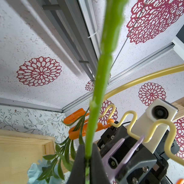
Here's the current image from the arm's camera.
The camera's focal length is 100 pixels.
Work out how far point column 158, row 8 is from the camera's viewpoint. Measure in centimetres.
around 40.4 cm
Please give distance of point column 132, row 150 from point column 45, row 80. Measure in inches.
around 17.1 in
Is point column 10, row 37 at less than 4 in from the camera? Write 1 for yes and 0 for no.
0
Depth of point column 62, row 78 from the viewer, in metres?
around 0.510 m
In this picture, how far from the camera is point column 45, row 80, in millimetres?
around 457 mm
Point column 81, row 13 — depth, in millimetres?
around 258 mm
